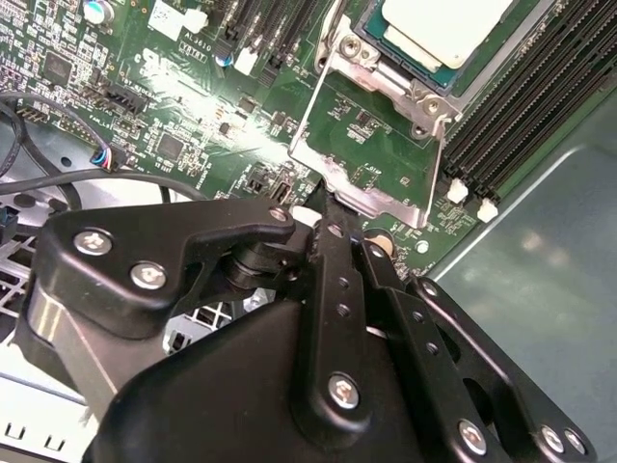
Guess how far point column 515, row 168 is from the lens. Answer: 19.0 cm
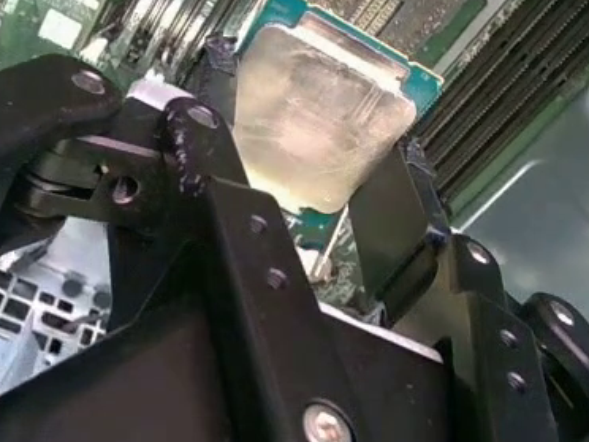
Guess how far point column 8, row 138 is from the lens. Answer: 8.1 cm
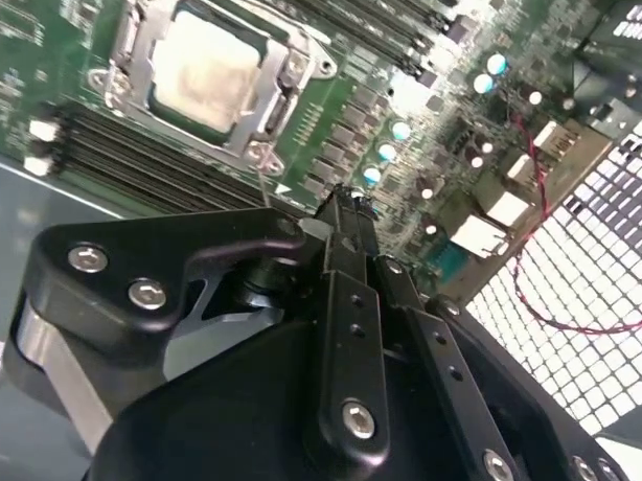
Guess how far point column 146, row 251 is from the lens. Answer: 7.8 cm
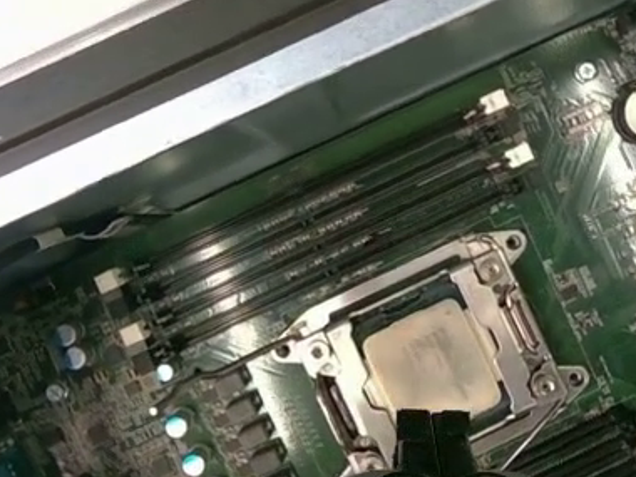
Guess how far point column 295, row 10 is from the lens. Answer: 9.6 cm
